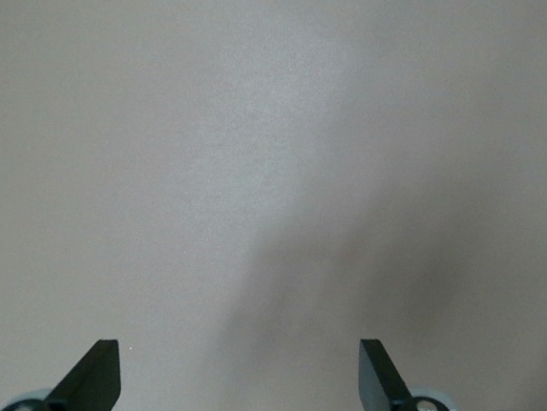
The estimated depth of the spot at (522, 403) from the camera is 282 millimeters.
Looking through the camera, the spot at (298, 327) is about 293 millimeters away.
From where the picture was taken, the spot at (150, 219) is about 297 millimeters away.
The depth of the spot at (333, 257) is 287 millimeters.
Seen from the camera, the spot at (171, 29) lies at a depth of 287 millimeters.
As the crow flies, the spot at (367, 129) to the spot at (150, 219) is 168 millimeters.
